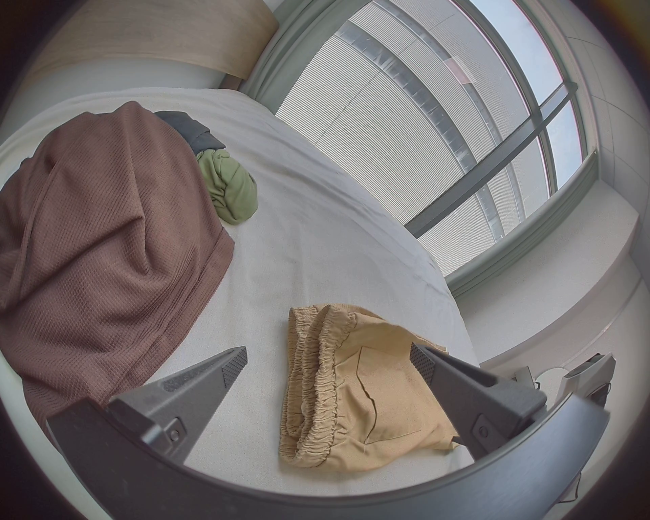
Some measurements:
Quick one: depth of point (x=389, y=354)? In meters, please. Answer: ~0.232 m
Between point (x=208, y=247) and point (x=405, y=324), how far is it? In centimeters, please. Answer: ~40.9 cm
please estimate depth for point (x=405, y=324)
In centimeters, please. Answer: ~37.3 cm
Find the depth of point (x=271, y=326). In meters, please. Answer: ~0.183 m
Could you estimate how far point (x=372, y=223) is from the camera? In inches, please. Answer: ~25.5 in
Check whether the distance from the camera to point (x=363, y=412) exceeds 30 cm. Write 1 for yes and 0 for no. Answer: 0
